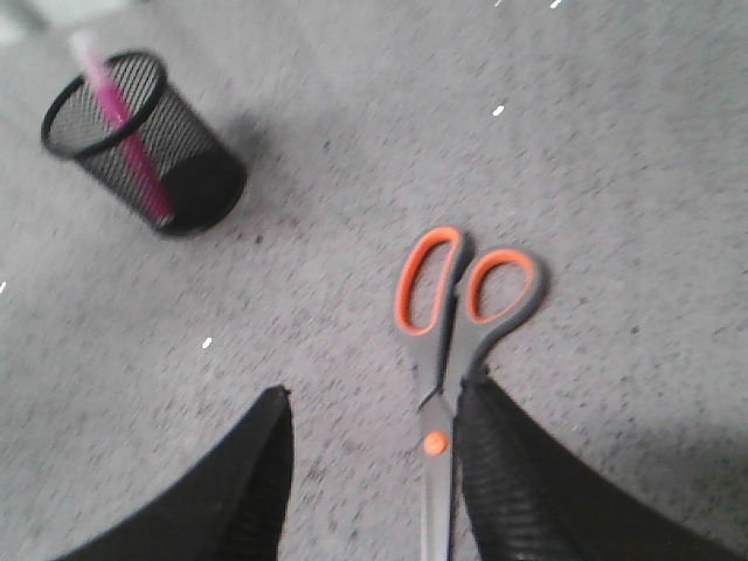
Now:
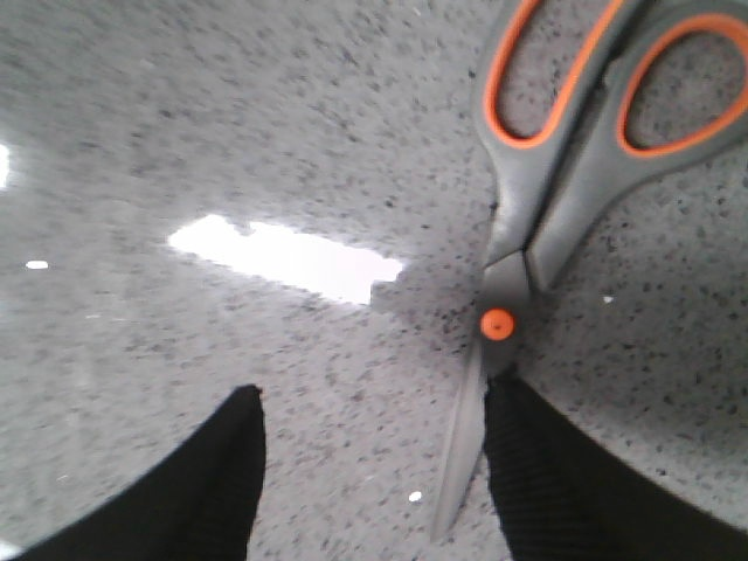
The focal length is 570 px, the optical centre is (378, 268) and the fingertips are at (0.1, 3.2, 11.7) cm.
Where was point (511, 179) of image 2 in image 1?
[420, 352]
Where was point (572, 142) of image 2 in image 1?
[449, 325]
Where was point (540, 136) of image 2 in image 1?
[431, 324]
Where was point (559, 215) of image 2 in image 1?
[453, 365]
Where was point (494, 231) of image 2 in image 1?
[419, 384]
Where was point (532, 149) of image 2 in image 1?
[428, 332]
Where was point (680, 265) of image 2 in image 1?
[538, 382]
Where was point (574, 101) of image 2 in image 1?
[443, 304]
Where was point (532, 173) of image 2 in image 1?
[431, 345]
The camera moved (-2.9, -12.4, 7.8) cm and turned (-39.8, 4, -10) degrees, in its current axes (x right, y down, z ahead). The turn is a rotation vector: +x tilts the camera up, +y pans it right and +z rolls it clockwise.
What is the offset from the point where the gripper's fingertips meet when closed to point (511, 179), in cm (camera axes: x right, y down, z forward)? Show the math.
In image 1: (420, 352)
Lens distortion: small
Corrected for the turn = (420, 352) rotated by (39.8, -4, 10) degrees = (404, -74)
Disparity in y = -74 − 179 = -253 px
Pixels from centre = -74 − 268 = -342 px
Depth = (focal length × move down − pixels from centre × move ahead) / disparity = (570 × (-12.4) − (-342) × 7.8) / (-253) = (-7068 − (-2667.6)) / (-253) = -4400.4 / (-253) = 17.4 cm
Right of the camera = (x − centre x) × depth / focal length = (511 − 378) × 17.4 / 570 = 4.1 cm
Down from the camera = (y − centre y) × depth / focal length = (179 − 268) × 17.4 / 570 = -2.7 cm
From the fingertips = (right, down, depth) − fingertips = (4.1, -2.7, 17.4) − (0.1, 3.2, 11.7) = (4.0, -5.9, 5.7) cm
Is that point where the fingertips would close? no
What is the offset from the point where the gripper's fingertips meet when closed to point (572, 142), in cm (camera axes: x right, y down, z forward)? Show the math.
In image 1: (449, 325)
Lens distortion: small
Corrected for the turn = (449, 325) rotated by (39.8, -4, 10) degrees = (444, -103)
Disparity in y = -103 − 142 = -245 px
Pixels from centre = -103 − 268 = -371 px
Depth = (focal length × move down − pixels from centre × move ahead) / disparity = (570 × (-12.4) − (-371) × 7.8) / (-245) = (-7068 − (-2893.8)) / (-245) = -4174.2 / (-245) = 17.0 cm
Right of the camera = (x − centre x) × depth / focal length = (572 − 378) × 17.0 / 570 = 5.8 cm
Down from the camera = (y − centre y) × depth / focal length = (142 − 268) × 17.0 / 570 = -3.8 cm
From the fingertips = (right, down, depth) − fingertips = (5.8, -3.8, 17.0) − (0.1, 3.2, 11.7) = (5.7, -7.0, 5.3) cm
Is that point where the fingertips would close? no
